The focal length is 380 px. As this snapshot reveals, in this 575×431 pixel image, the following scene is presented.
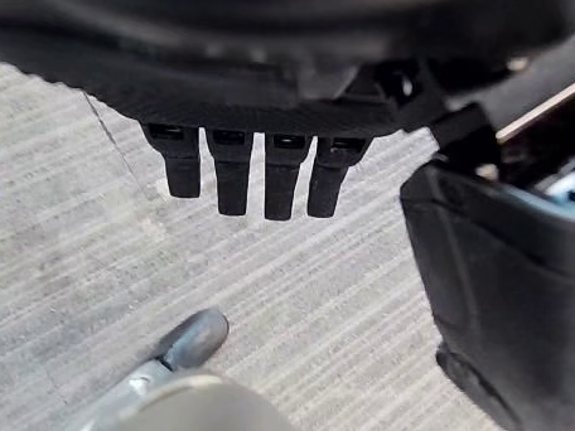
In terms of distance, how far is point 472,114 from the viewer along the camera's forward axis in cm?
6.2

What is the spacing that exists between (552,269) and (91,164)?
70.3 cm

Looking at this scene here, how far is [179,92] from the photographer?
0.222 ft

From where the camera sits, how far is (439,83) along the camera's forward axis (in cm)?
5.7

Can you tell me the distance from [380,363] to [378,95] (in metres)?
0.70

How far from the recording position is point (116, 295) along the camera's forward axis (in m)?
0.61

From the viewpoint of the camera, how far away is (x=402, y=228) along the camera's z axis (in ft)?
2.47

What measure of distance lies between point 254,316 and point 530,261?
23.99 inches

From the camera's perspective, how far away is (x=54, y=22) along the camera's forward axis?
0.153 ft

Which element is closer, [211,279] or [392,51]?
[392,51]

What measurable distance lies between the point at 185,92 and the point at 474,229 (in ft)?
0.20

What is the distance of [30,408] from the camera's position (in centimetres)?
55.2

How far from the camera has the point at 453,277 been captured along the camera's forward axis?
88mm

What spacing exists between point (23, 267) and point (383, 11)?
0.70 meters

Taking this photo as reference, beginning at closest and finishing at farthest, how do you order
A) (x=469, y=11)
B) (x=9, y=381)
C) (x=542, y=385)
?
(x=469, y=11) < (x=542, y=385) < (x=9, y=381)

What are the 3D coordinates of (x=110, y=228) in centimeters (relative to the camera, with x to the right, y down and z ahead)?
(-29.4, 2.2, 63.0)

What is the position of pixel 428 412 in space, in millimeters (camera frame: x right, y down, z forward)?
(251, 355, 685)

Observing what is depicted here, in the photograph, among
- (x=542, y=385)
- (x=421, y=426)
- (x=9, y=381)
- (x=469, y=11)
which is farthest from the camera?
(x=421, y=426)

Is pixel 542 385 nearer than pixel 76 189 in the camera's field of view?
Yes

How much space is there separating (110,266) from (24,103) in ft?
1.05

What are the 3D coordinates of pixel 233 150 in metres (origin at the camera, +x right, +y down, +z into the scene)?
(-0.018, -0.021, 0.124)

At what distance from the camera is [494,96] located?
0.06m

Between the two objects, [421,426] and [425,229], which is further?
[421,426]
